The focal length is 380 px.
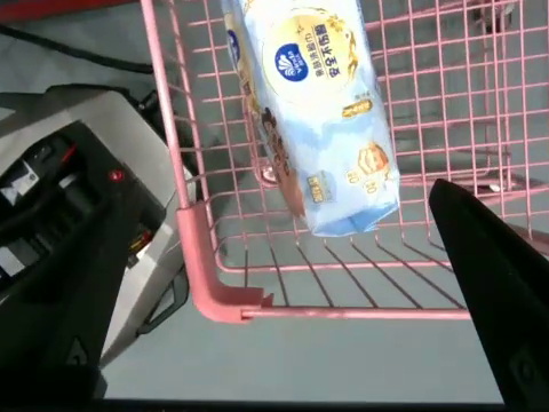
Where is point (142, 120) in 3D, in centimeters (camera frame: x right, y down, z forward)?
(-25.8, -16.5, 70.7)

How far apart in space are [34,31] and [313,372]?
1117mm

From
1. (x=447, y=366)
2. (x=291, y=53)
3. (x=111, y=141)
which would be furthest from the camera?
(x=447, y=366)

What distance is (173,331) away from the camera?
1012 mm

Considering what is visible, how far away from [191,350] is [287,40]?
0.963 metres

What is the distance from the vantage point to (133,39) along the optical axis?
876 mm

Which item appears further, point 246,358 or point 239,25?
point 246,358

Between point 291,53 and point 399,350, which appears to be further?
point 399,350

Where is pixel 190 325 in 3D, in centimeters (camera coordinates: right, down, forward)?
(-23.2, 32.8, 99.8)

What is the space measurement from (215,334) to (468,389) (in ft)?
2.179

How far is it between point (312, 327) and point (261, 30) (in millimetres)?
853

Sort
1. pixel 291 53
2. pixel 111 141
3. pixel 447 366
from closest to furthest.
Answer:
1. pixel 291 53
2. pixel 111 141
3. pixel 447 366

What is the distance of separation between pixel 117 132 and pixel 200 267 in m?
0.550

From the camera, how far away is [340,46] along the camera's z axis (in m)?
0.244

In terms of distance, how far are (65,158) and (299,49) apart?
0.667m

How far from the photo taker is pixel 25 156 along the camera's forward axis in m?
0.737

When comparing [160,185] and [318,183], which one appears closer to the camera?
[318,183]

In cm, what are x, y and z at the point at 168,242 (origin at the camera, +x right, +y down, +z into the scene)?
(-21.4, 7.4, 73.4)

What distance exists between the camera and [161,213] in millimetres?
729

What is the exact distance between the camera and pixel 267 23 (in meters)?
0.243

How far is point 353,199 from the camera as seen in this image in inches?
9.95

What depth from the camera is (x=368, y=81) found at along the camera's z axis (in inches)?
9.69

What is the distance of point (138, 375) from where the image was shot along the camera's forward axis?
1.061m
